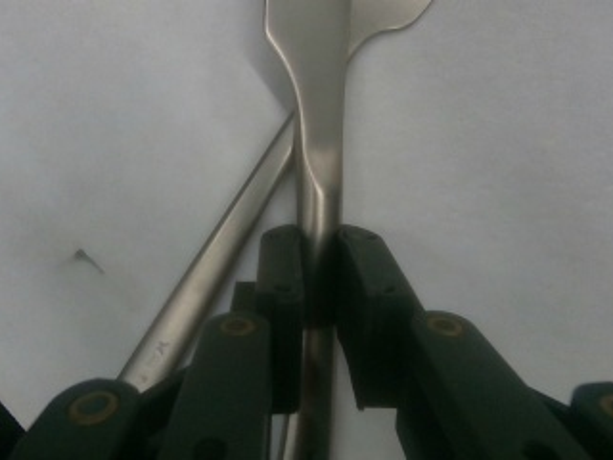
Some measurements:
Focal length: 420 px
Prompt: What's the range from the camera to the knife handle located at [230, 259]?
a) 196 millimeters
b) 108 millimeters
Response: b

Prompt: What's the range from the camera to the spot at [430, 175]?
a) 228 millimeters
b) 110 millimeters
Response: b

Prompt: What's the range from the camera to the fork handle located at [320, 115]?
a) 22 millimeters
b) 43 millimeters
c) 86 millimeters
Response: c

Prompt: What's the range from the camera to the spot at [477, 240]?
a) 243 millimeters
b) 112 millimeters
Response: b

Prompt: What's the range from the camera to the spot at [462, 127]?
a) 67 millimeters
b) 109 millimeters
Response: b

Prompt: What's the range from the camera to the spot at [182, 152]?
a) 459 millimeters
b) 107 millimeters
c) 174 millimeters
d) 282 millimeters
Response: b

